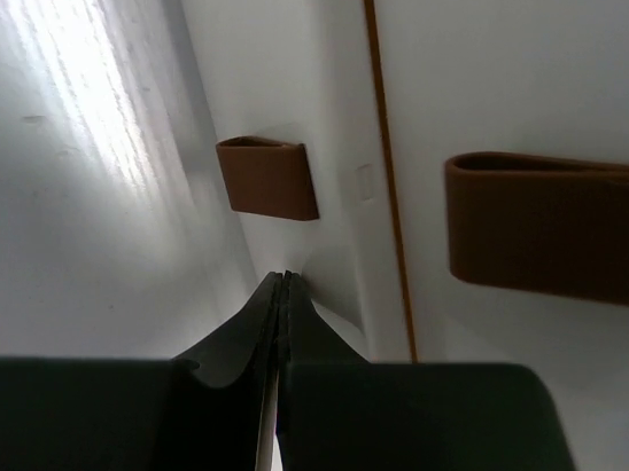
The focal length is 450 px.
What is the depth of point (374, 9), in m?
0.090
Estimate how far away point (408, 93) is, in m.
0.091
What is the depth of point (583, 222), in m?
0.063
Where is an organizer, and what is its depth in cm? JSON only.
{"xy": [543, 225], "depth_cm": 6.7}
